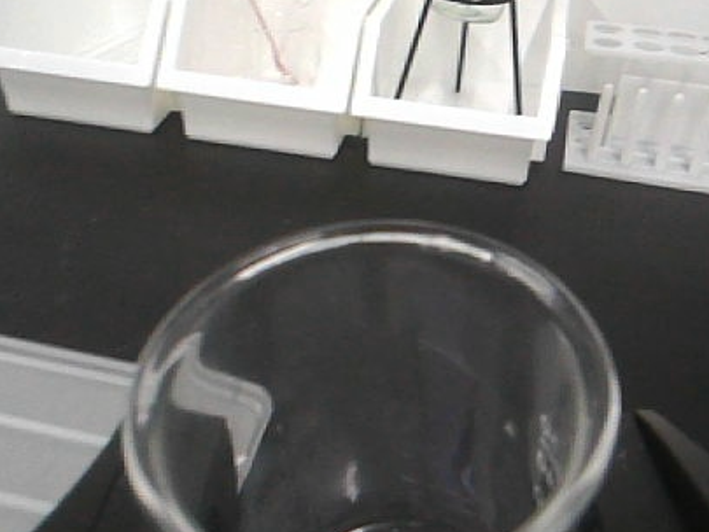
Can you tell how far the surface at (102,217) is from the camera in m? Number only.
0.637
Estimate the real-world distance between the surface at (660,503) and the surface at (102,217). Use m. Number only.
0.586
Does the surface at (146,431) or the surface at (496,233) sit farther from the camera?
surface at (496,233)
